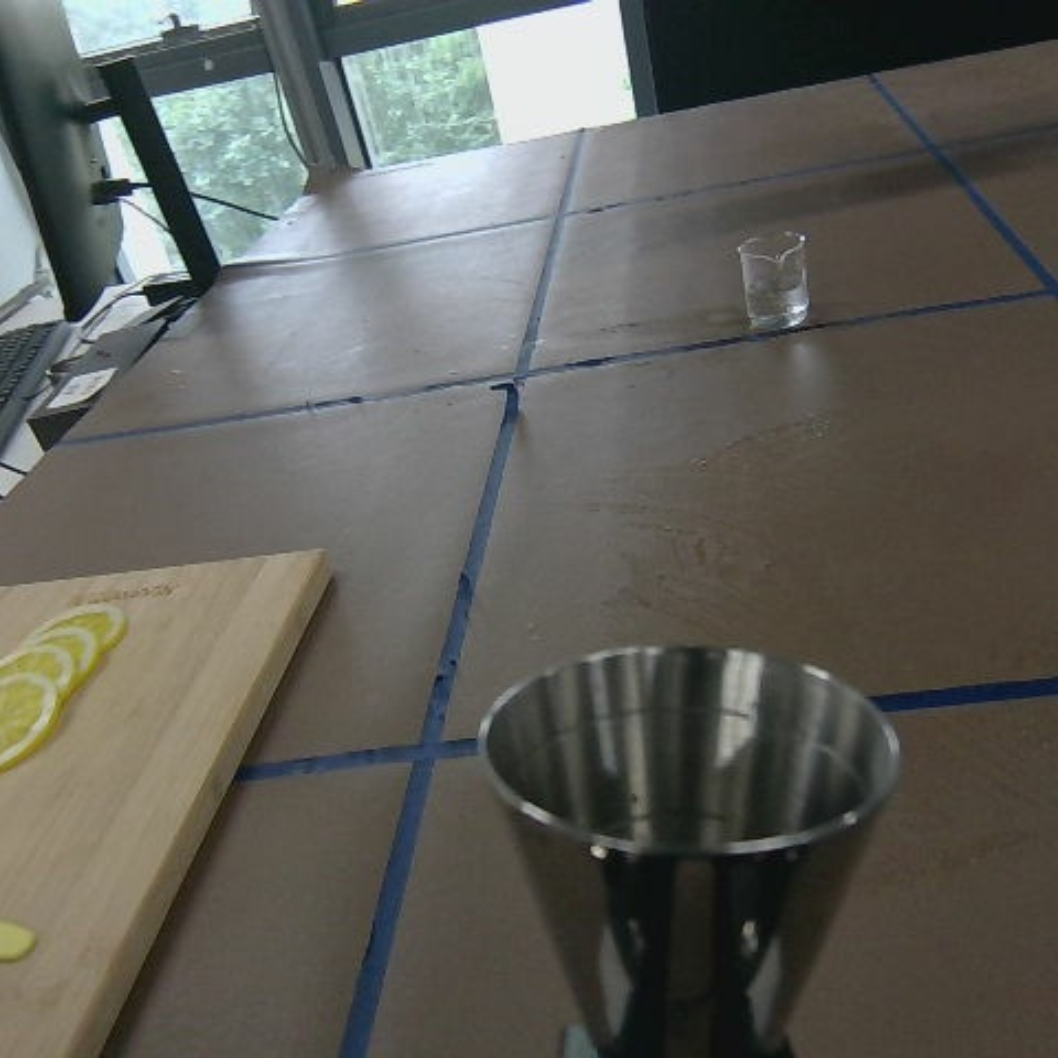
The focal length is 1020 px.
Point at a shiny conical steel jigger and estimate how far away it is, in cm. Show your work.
Location: (710, 904)
Edge pixels: (523, 853), (858, 853)
Apparent size = 858 - 523 = 335 px
Physical size ≈ 5.7 cm
Distance = focal length · physical size / apparent size = 1020 · 5.7 / 335 = 17.4 cm
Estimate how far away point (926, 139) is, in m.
1.078
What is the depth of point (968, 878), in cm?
36.3
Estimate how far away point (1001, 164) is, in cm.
96.8
